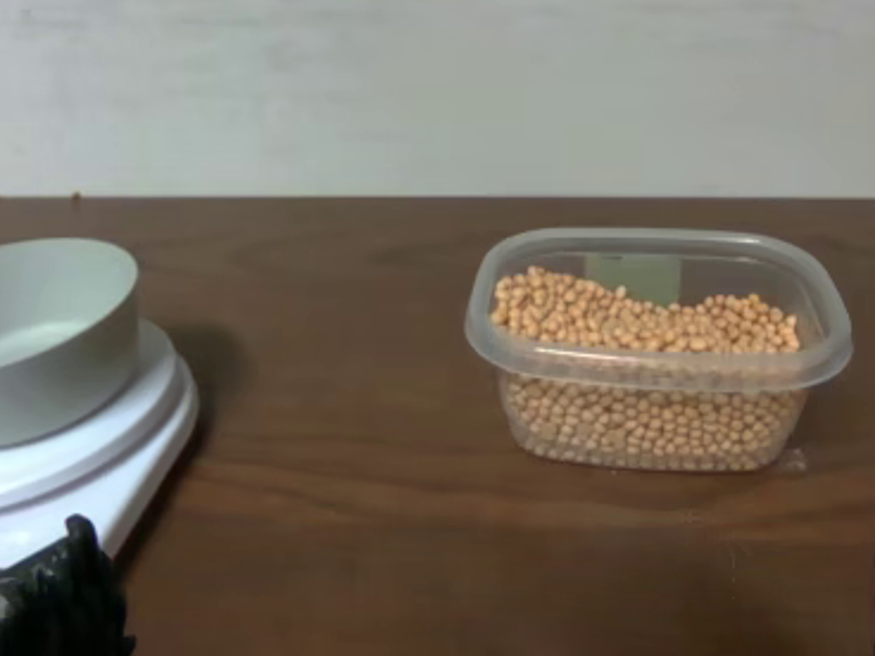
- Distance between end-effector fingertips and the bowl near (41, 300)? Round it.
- 36 cm.
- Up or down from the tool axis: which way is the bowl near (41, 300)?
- Down.
